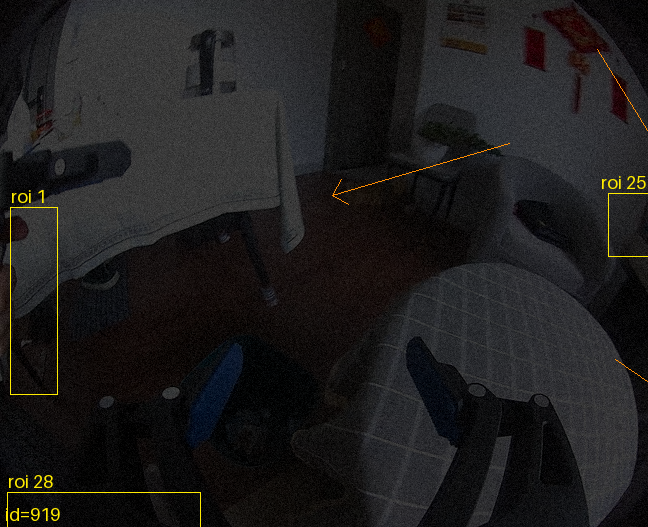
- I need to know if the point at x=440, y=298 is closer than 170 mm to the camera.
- no
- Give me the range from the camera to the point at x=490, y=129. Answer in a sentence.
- Measured from the camera, the point at x=490, y=129 is 1095 mm away.
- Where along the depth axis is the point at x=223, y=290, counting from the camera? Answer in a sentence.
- The range from the camera to the point at x=223, y=290 is 970 mm.
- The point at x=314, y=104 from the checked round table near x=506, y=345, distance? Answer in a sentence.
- Taking depth into account, the point at x=314, y=104 and the checked round table near x=506, y=345 are 2270 mm apart.
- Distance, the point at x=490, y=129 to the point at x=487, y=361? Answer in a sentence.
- As the crow flies, the point at x=490, y=129 to the point at x=487, y=361 is 1593 mm.
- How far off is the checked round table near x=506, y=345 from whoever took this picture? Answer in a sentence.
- The camera sees the checked round table near x=506, y=345 at a depth of 208 mm.
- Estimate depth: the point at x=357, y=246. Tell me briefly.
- The point at x=357, y=246 is at a depth of 1286 mm.
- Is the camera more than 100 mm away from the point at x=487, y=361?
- yes
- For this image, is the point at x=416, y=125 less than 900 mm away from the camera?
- no
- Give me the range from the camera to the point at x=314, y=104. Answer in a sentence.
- The point at x=314, y=104 lies at roughly 1828 mm from the camera.
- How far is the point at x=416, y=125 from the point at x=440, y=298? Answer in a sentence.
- The straight-line distance between the point at x=416, y=125 and the point at x=440, y=298 is 1710 mm.
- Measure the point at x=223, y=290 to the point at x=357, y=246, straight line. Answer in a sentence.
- Measured in 3D, the distance from the point at x=223, y=290 to the point at x=357, y=246 is 701 mm.
